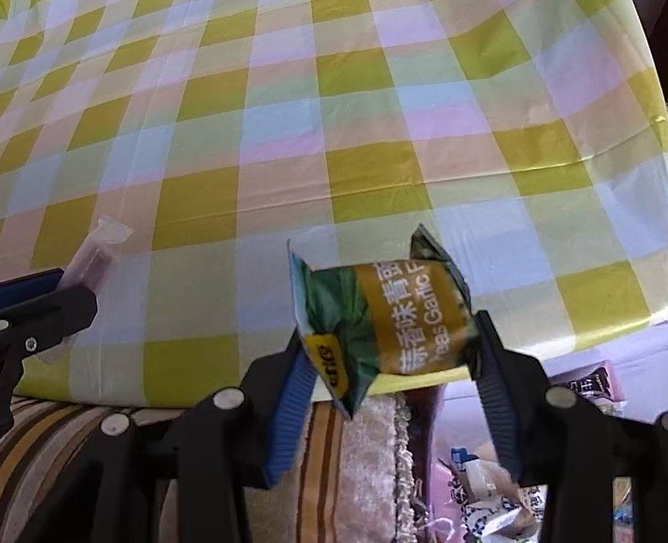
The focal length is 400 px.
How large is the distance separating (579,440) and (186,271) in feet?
0.673

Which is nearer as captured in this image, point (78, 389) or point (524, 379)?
point (524, 379)

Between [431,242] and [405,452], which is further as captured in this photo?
[405,452]

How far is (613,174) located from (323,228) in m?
0.190

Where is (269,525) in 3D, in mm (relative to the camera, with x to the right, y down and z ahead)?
(-28, 97, 130)

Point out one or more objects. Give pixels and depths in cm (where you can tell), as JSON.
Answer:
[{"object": "desk", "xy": [334, 56], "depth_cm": 29.2}, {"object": "striped cushion", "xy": [295, 479], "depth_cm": 15.1}, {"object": "slim clear-wrapped snack bar", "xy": [97, 254]}]

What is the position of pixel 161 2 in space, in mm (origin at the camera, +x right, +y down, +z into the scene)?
(-228, -314, 374)

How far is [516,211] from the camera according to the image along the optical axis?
0.700ft

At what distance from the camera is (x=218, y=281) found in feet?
0.695

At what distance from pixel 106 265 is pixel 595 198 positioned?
0.896ft

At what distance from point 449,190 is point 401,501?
0.172 m

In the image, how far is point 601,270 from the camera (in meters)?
0.192

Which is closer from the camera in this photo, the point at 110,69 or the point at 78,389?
the point at 78,389

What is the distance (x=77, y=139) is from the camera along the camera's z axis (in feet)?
0.929

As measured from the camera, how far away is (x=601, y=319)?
180mm

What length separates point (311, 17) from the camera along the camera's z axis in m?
0.321

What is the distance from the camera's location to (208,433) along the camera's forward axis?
0.073 m

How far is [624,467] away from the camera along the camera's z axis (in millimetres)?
58
